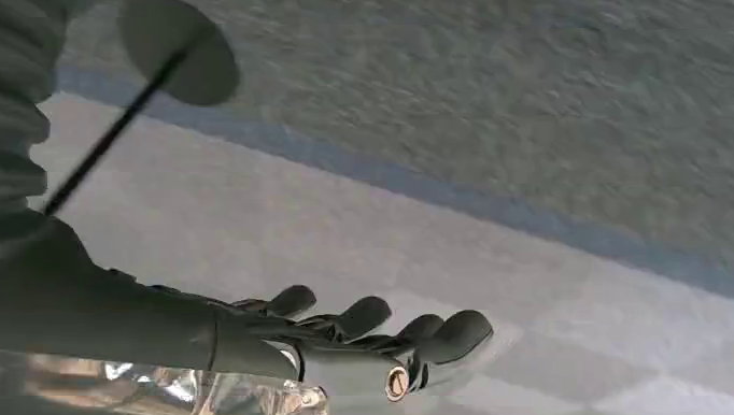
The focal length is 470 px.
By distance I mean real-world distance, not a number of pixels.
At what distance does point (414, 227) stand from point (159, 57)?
0.806 meters

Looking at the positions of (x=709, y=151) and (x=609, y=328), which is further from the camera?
(x=609, y=328)

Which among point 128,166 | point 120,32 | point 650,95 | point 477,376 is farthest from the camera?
point 477,376

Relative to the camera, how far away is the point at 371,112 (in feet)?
3.515

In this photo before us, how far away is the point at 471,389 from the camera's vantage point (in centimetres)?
221.4

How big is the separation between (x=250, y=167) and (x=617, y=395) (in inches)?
67.31

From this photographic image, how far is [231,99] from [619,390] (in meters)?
1.828

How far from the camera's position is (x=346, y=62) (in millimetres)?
987

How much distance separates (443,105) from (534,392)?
161.8cm

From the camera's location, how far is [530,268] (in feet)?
4.502

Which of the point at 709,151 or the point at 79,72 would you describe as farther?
the point at 79,72

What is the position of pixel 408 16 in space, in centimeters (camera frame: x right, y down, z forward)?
(7.7, -35.6, 86.7)

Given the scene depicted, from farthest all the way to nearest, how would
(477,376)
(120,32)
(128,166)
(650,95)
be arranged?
(477,376), (128,166), (120,32), (650,95)

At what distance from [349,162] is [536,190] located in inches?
18.59

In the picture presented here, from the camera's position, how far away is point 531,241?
1278 millimetres

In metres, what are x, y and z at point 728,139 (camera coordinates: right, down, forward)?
(0.695, -0.132, 0.895)

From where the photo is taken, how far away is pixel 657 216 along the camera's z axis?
43.13 inches

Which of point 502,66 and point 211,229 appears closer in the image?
point 502,66

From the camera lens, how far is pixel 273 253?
1690 mm

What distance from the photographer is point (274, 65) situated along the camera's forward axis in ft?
3.421

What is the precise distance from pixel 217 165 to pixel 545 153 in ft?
2.978

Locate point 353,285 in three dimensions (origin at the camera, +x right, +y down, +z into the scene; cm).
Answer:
(-5.1, 28.8, 171.5)

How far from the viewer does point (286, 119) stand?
45.94 inches
